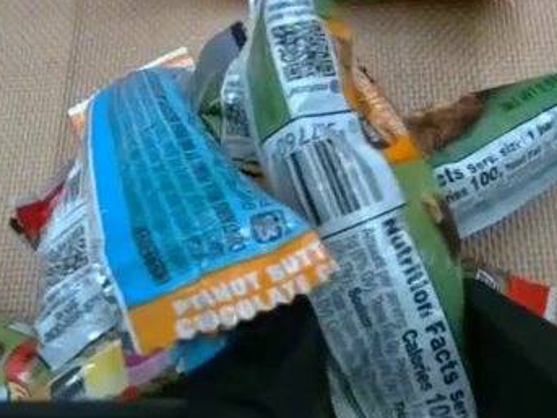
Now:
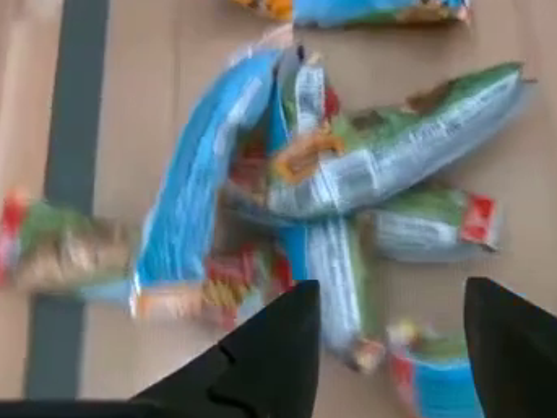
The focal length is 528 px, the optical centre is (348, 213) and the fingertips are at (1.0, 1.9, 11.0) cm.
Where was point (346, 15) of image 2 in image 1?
out of view
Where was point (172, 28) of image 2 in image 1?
out of view
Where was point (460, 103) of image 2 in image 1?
[500, 134]
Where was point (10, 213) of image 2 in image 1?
out of view
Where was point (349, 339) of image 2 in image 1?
out of view
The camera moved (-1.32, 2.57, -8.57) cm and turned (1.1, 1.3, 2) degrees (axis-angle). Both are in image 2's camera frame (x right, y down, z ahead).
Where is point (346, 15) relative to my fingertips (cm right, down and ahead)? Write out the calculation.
In image 1: out of view, so can't triangulate
Estimated depth ≈ 24.9 cm
Right of the camera = (x − centre x) × depth ÷ focal length = (346 − 348) × 24.9 ÷ 528 = -0.1 cm
Down from the camera = (y − centre y) × depth ÷ focal length = (15 − 213) × 24.9 ÷ 528 = -9.3 cm
From the fingertips = (right, down, depth) − fingertips = (-0.1, -9.3, 24.9) − (1.0, 1.9, 11.0) = (-1.1, -11.2, 13.9) cm
Between the fingers? no
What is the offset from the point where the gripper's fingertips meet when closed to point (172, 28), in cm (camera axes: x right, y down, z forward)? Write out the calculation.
In image 1: out of view, so can't triangulate
Estimated depth ≈ 26.6 cm
Right of the camera = (x − centre x) × depth ÷ focal length = (172 − 348) × 26.6 ÷ 528 = -8.9 cm
Down from the camera = (y − centre y) × depth ÷ focal length = (28 − 213) × 26.6 ÷ 528 = -9.3 cm
From the fingertips = (right, down, depth) − fingertips = (-8.9, -9.3, 26.6) − (1.0, 1.9, 11.0) = (-9.9, -11.2, 15.6) cm
Between the fingers? no
